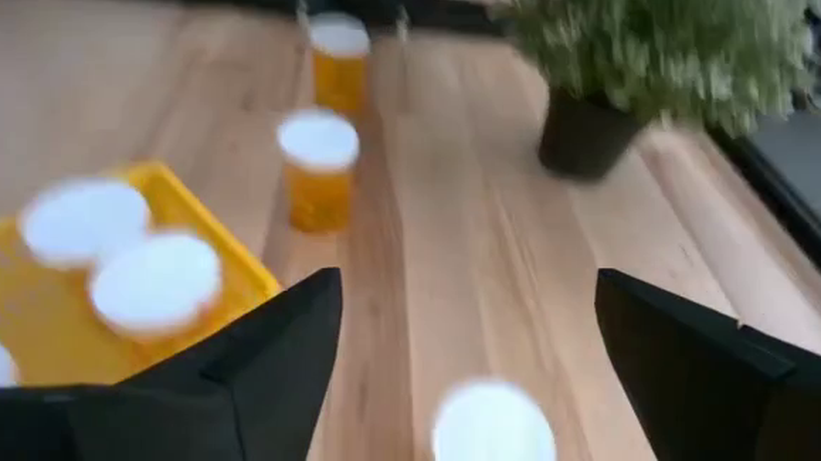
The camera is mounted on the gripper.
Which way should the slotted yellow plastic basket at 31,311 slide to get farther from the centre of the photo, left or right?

left

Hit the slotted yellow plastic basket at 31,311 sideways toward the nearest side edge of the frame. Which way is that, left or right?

left

